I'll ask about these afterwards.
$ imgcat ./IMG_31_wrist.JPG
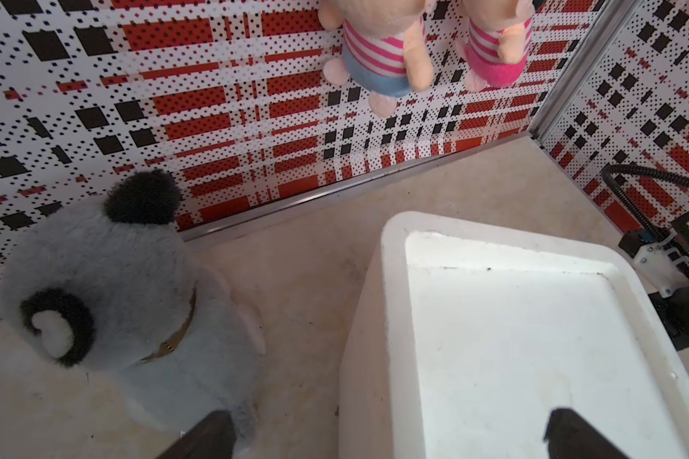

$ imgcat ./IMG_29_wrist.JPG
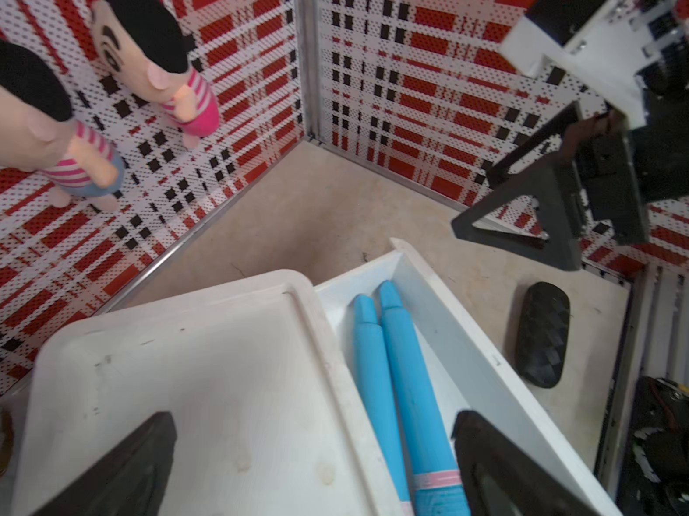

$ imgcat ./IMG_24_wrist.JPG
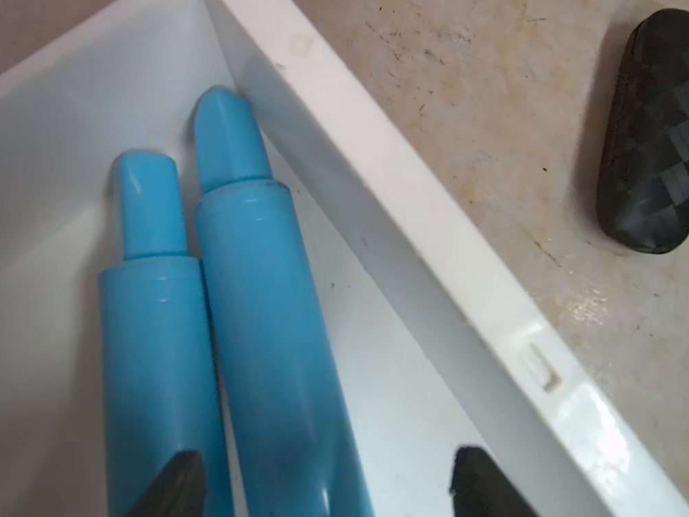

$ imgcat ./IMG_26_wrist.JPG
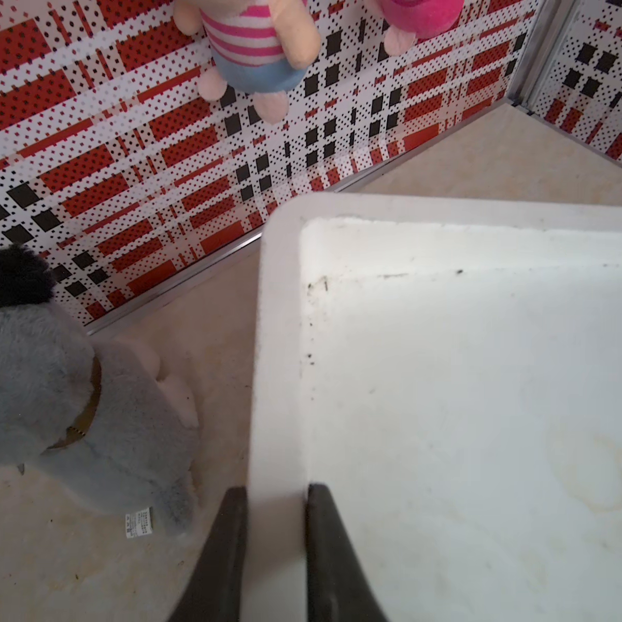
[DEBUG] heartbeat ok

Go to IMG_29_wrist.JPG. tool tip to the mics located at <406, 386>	7.7 inches
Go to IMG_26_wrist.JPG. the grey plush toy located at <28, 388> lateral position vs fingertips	left 6.1 inches
